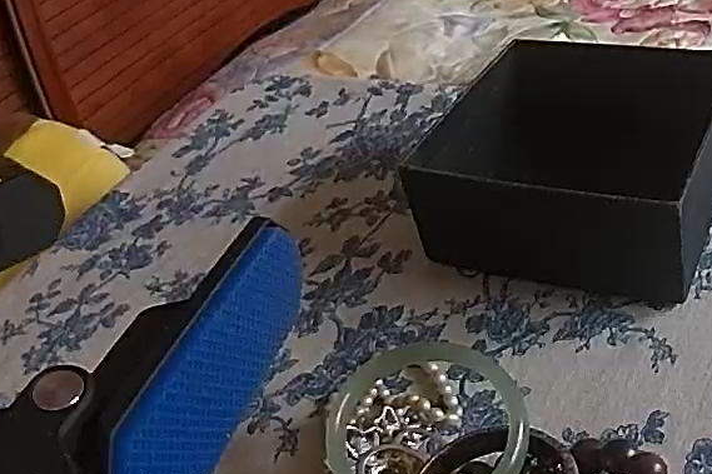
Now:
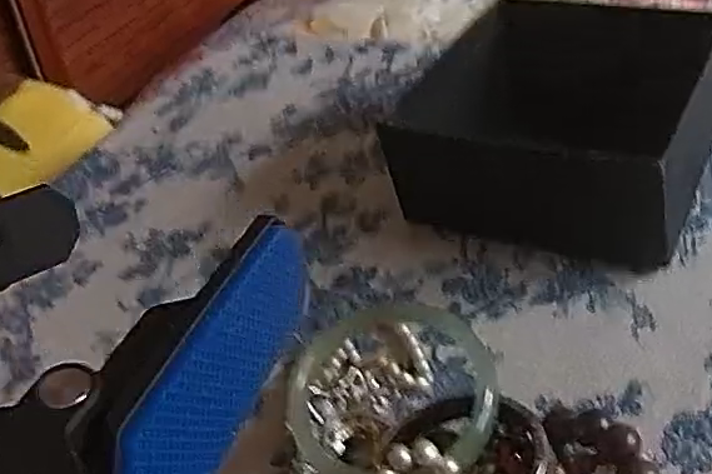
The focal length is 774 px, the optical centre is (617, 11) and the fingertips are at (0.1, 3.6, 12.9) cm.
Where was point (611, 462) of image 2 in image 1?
out of view
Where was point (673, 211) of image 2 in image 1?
[689, 249]
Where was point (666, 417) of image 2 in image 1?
[688, 444]
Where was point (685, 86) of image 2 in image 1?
[698, 129]
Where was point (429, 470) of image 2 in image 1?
out of view
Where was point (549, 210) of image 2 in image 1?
[569, 249]
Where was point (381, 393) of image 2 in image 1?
[413, 429]
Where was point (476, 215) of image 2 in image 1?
[497, 255]
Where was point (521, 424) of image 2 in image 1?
[552, 455]
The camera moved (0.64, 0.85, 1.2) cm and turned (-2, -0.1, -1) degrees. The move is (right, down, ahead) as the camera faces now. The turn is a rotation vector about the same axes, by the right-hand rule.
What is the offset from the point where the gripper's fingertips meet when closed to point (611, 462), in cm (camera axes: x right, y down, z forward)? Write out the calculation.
In image 1: out of view, so can't triangulate
Depth by eye ≈ 20.1 cm
Right of the camera ≈ -0.2 cm
Down from the camera ≈ 13.4 cm
From the fingertips = (right, down, depth) - fingertips = (-0.2, 13.4, 20.1) - (0.1, 3.6, 12.9) = (-0.3, 9.8, 7.2) cm
Between the fingers? no
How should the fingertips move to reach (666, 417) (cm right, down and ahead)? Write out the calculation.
In image 1: (688, 444)
Lens distortion: too large to triangulate
Depth by eye ≈ 23.6 cm
Right of the camera ≈ 1.7 cm
Down from the camera ≈ 13.8 cm
From the fingertips = (right, down, depth) - fingertips = (1.7, 13.8, 23.6) - (0.1, 3.6, 12.9) = (1.6, 10.2, 10.7) cm
Between the fingers? no
